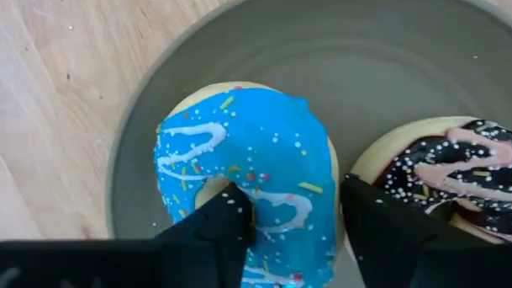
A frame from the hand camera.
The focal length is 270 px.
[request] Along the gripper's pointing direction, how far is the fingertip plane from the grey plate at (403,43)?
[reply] 0.034 m
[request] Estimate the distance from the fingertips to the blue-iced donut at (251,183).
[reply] 0.028 m
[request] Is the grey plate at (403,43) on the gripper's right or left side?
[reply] right
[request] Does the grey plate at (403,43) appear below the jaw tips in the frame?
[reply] no
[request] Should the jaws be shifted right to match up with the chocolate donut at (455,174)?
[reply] yes
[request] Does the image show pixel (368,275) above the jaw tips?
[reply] no
